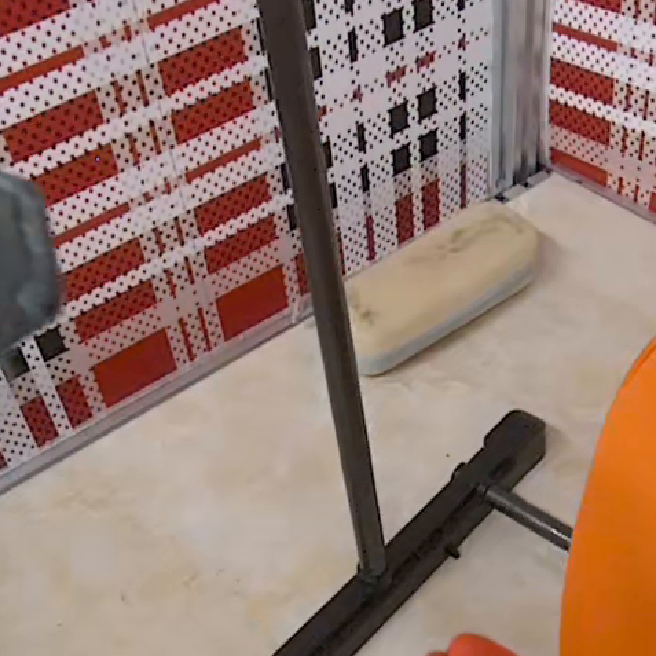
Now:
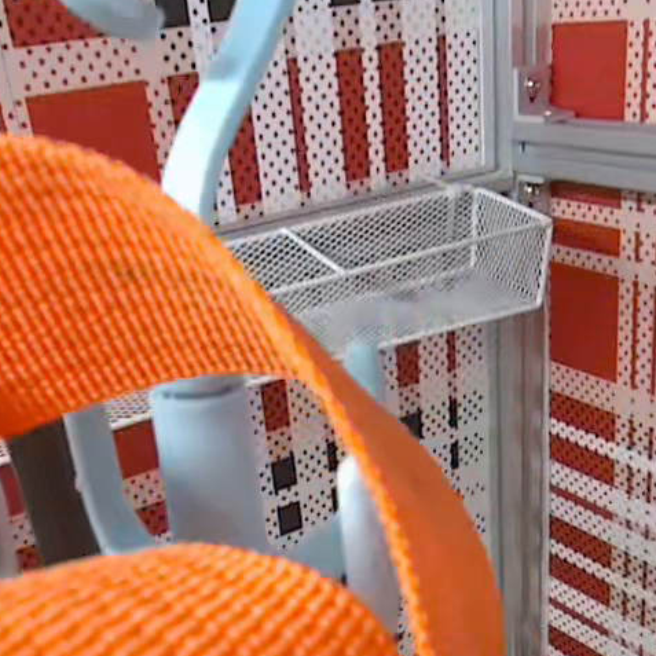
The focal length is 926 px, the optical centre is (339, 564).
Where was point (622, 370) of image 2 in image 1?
out of view
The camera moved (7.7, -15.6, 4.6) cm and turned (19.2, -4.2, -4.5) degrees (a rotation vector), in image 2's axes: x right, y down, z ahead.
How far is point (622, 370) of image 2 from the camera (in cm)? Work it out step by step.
Same point in image 1: out of view, so can't triangulate
Estimated depth ≈ 64.4 cm
